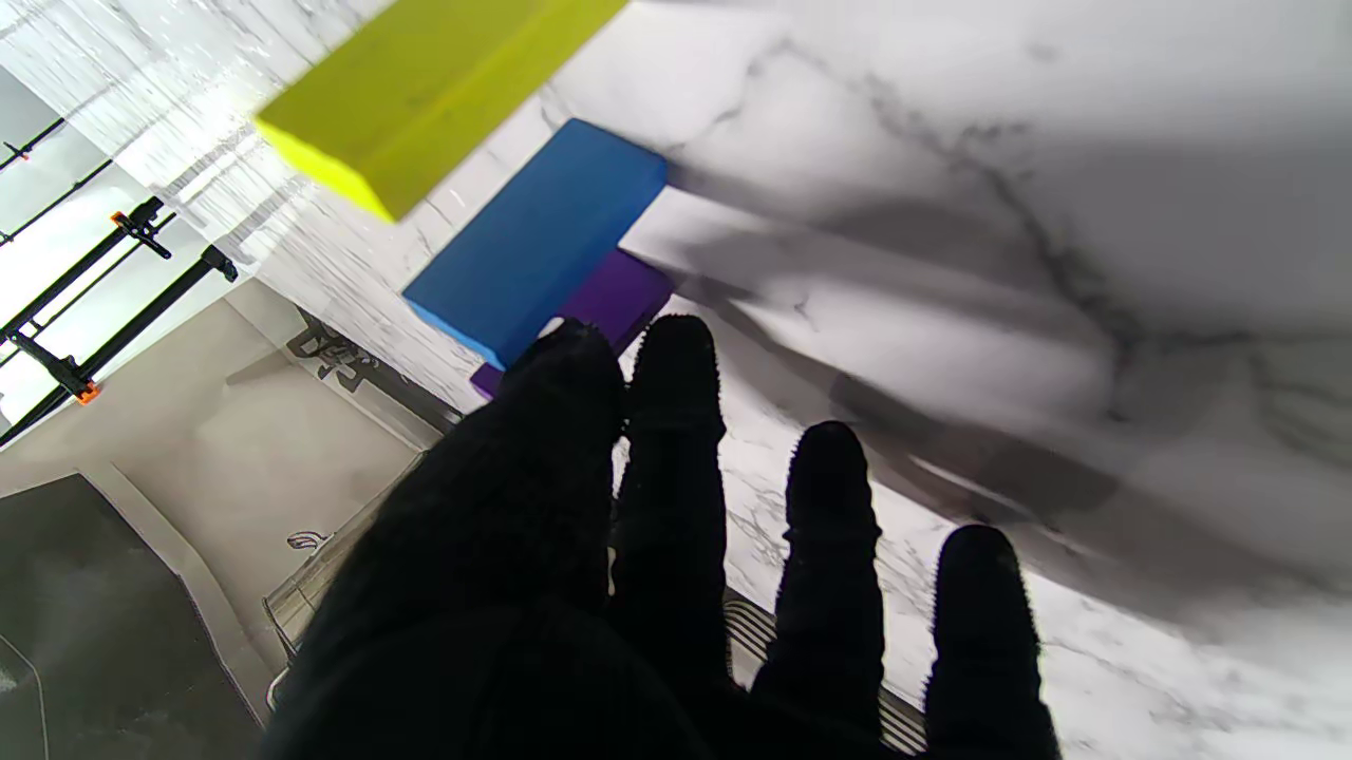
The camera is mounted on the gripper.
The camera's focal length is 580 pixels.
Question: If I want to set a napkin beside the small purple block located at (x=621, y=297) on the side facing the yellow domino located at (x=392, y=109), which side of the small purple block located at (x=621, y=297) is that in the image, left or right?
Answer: left

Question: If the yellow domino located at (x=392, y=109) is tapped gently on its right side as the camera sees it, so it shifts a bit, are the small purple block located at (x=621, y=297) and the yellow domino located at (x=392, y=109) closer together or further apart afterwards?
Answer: further apart

